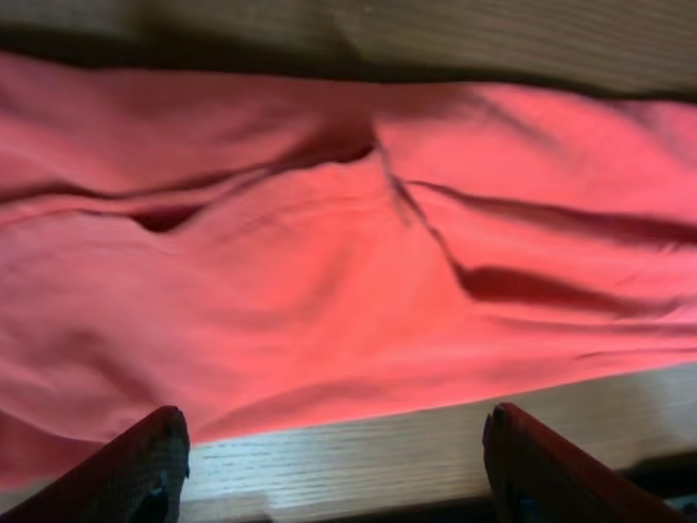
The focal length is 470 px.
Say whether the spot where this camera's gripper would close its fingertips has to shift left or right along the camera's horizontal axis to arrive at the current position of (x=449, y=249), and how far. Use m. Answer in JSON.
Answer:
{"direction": "right", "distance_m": 0.054}

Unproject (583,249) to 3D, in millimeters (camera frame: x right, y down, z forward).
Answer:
(128, -7, 259)

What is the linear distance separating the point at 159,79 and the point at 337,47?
0.228ft

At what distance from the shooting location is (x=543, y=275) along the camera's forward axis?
0.26 meters

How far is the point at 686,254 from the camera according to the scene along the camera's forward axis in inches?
11.23

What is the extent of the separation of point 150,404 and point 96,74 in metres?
0.15

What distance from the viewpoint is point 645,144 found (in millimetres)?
247

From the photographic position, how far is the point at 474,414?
0.31 m

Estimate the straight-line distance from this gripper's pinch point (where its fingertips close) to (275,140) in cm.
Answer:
12.9

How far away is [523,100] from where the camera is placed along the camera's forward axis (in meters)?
0.22

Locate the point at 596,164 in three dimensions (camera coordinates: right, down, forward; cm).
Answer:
(12.7, -4.9, 24.3)

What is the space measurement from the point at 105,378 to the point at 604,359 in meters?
0.30

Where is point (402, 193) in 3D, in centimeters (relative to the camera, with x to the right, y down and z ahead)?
(2.5, -3.1, 21.8)

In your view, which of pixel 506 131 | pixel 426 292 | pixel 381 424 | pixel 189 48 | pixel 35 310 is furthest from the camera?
pixel 381 424

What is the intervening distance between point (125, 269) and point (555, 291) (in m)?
0.23

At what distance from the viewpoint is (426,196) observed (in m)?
0.22

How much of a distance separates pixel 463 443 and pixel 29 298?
0.27 m

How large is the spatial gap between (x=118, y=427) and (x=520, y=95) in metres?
0.25

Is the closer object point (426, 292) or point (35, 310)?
point (35, 310)

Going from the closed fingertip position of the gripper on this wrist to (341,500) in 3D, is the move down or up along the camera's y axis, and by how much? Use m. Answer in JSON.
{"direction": "down", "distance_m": 0.120}

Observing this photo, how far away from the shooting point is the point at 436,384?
0.937ft

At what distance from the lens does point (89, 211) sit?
0.18 m

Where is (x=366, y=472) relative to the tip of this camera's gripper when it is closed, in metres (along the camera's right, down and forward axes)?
(0.015, 0.101, 0.204)

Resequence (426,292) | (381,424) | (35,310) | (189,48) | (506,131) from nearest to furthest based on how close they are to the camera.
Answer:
1. (189,48)
2. (35,310)
3. (506,131)
4. (426,292)
5. (381,424)

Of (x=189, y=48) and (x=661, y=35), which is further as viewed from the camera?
(x=661, y=35)

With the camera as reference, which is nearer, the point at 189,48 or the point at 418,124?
the point at 189,48

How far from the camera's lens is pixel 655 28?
0.23m
